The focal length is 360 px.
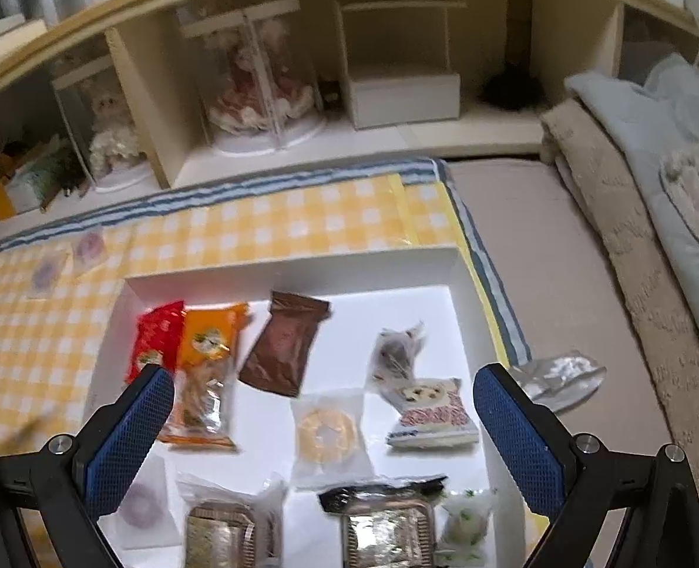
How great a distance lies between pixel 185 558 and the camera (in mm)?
166

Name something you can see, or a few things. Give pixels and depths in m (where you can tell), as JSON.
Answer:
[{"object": "orange pack", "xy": [206, 364], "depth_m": 0.261}, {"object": "crumpled clear wrapper", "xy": [561, 376]}, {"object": "brown pack", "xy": [284, 349], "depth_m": 0.282}, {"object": "red pack", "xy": [155, 338], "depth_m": 0.275}, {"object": "white tray", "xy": [293, 264], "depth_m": 0.295}, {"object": "white box", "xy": [402, 97], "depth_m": 0.469}]

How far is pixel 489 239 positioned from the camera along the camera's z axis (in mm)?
374

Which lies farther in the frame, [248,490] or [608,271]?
[608,271]

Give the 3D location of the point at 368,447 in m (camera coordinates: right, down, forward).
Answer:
(0.015, 0.117, 0.241)

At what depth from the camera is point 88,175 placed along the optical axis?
459mm

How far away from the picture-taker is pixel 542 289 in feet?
1.084

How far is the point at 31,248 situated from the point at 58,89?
0.803ft

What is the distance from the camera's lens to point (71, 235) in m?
0.392

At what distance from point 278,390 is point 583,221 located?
40.2 cm

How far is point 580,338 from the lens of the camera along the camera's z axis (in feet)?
0.965

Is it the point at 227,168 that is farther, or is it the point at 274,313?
the point at 227,168

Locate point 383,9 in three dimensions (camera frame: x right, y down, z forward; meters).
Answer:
(0.057, -0.392, 0.409)

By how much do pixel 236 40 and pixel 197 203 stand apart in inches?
10.16

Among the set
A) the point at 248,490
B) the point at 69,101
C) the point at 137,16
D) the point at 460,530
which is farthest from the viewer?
the point at 69,101

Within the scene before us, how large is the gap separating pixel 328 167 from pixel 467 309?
0.262 m

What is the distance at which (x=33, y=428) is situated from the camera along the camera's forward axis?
0.235 m

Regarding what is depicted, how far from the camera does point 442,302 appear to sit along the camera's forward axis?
31.0cm
